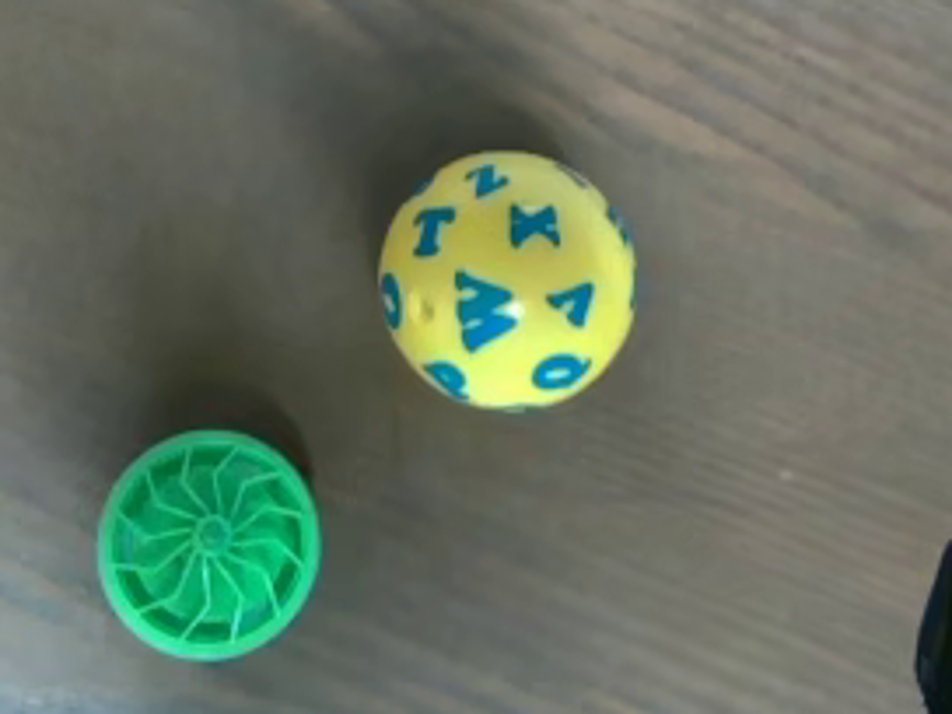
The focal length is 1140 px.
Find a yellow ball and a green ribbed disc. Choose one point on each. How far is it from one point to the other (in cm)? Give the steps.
Yellow ball: at (509, 260), depth ≈ 26.1 cm
Green ribbed disc: at (211, 512), depth ≈ 26.4 cm
Gap in the image plane ≈ 9.0 cm
Depth gap = 26.4 − 26.1 = 0.3 cm
Distance = √(gap in the image plane² + depth gap²) = √(9.0² + 0.3²) = 9.0 cm
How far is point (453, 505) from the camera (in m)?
0.302
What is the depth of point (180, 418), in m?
0.298
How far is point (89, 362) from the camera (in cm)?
29.9
